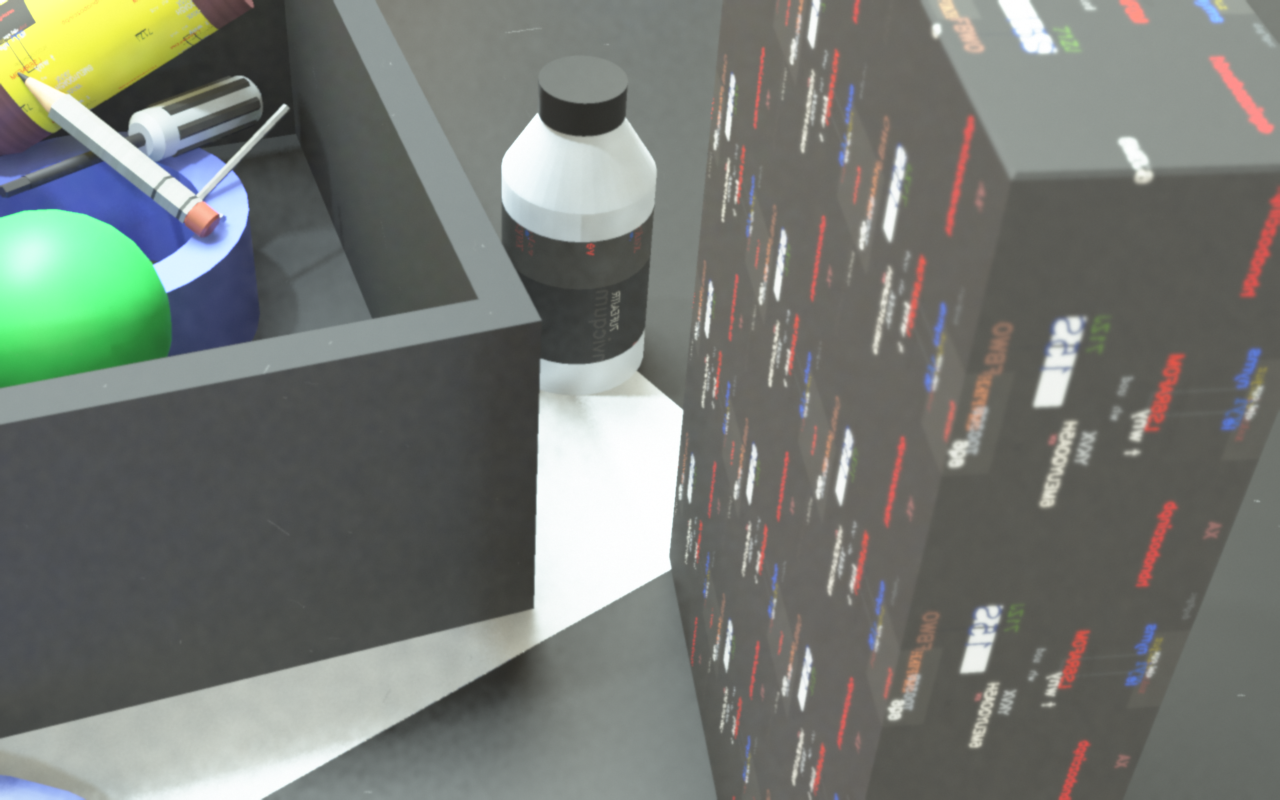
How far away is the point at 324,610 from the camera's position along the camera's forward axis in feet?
1.75

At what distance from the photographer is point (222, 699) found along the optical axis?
53.5 centimetres

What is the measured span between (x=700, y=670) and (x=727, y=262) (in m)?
0.14

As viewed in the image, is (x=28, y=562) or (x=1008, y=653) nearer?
(x=1008, y=653)

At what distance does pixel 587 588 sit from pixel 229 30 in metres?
0.29

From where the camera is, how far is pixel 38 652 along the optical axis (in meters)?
0.50

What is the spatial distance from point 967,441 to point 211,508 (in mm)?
270

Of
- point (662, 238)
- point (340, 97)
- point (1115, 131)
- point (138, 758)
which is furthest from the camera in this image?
point (662, 238)

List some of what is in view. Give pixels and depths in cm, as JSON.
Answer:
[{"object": "hex key", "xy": [244, 151], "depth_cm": 64.4}, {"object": "pencil", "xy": [125, 158], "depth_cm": 61.4}]

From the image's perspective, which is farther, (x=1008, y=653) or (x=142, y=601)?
(x=142, y=601)

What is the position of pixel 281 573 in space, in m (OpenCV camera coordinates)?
(-0.105, 0.051, 0.517)

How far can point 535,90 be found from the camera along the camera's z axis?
802mm

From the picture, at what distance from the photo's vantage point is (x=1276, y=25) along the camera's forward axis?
88.6 cm

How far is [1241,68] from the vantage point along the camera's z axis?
275 millimetres

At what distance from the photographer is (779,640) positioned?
42.0 cm

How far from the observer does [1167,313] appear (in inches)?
10.67

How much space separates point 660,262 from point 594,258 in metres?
0.11

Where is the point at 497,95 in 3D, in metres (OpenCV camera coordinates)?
(-0.064, -0.138, 0.797)
